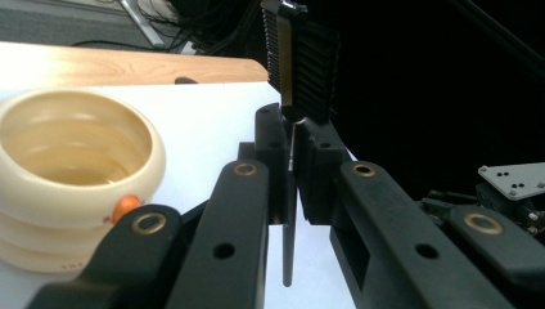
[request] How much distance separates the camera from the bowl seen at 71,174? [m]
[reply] 0.238 m
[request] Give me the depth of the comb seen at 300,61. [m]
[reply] 0.088 m
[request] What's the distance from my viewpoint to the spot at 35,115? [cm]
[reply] 17.8 cm
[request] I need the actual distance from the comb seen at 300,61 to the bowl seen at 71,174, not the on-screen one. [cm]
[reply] 24.0 cm
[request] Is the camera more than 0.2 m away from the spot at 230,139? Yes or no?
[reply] yes
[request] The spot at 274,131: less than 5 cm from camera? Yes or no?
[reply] no
